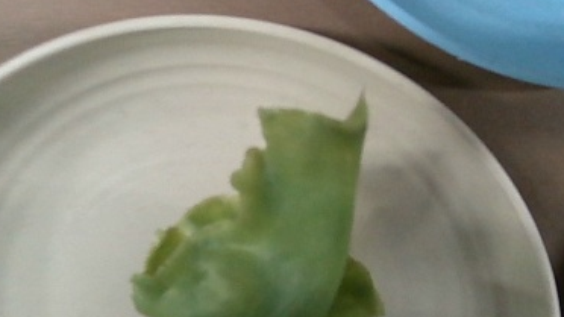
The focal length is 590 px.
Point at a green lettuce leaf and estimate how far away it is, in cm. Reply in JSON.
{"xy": [244, 276], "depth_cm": 11.2}
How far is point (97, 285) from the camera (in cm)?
18.1
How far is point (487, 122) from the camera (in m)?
0.172
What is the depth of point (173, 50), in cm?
15.1
